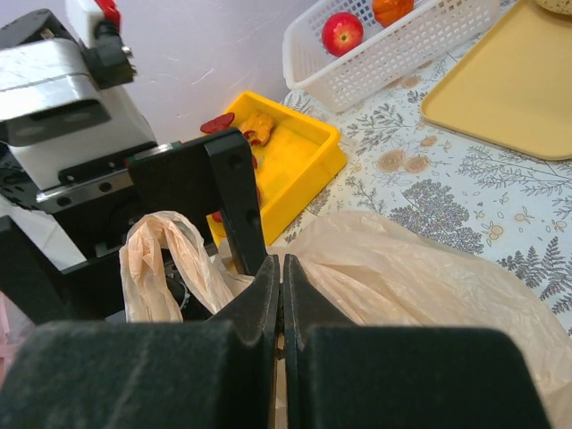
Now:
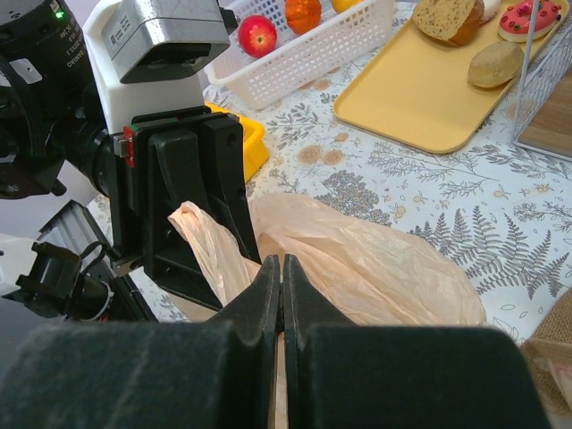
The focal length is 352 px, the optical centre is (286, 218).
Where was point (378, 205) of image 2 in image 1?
[468, 222]
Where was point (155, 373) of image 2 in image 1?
on the gripper
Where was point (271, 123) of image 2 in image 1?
[351, 127]
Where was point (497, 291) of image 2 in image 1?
out of view
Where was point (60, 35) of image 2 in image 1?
moved
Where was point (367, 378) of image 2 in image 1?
on the gripper
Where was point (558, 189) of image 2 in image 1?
out of view
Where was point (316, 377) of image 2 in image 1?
on the gripper
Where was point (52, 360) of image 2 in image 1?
on the gripper
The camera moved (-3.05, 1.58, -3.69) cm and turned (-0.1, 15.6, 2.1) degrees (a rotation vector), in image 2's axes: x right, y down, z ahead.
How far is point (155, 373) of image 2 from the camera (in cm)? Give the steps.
In image 1: it moves with the camera, so can't triangulate
Depth by eye ≈ 3.2 cm
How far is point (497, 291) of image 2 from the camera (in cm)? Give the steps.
In image 1: out of view, so can't triangulate
Depth by eye ≈ 34.7 cm
